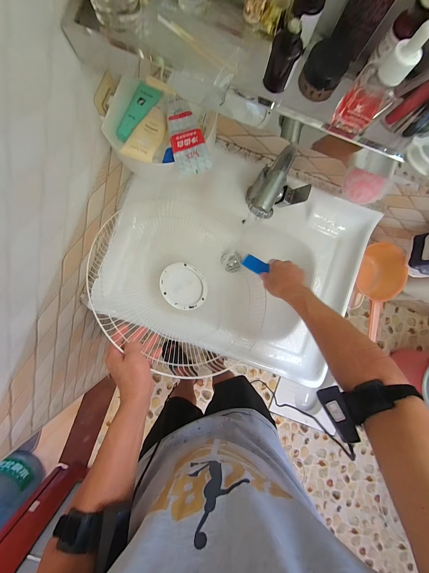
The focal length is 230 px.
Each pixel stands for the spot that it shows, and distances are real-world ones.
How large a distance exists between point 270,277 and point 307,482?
1423 mm

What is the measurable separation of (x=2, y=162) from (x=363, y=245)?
69.1cm

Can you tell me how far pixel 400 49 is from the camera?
20.3 centimetres

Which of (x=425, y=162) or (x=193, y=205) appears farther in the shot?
(x=193, y=205)

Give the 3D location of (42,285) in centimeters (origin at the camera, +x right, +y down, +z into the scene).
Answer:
(-29.6, -0.1, 40.0)

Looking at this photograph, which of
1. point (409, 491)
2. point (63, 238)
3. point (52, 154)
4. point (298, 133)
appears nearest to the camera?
point (409, 491)

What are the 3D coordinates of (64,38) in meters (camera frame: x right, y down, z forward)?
(-0.178, -0.293, 0.276)

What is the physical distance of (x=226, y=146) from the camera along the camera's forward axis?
53.8cm

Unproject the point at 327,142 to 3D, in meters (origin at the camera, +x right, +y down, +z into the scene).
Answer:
(0.251, -0.319, 0.516)

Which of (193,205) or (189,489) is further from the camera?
(193,205)

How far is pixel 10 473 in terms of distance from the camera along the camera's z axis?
1.107m

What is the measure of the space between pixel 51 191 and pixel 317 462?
1.712 metres

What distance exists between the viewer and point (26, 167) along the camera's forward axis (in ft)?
0.951

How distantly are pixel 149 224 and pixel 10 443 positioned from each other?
0.558 meters

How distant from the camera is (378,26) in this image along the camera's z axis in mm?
249

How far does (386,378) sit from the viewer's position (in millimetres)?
308

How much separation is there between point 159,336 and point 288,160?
1.334 ft

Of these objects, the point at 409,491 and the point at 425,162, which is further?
the point at 425,162

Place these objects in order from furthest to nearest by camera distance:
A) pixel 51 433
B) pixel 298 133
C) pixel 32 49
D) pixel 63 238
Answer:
pixel 51 433 > pixel 63 238 > pixel 298 133 > pixel 32 49

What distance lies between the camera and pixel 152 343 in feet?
1.579

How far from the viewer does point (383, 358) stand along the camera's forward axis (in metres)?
0.321

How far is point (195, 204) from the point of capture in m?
0.624

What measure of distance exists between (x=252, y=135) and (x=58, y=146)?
366 mm
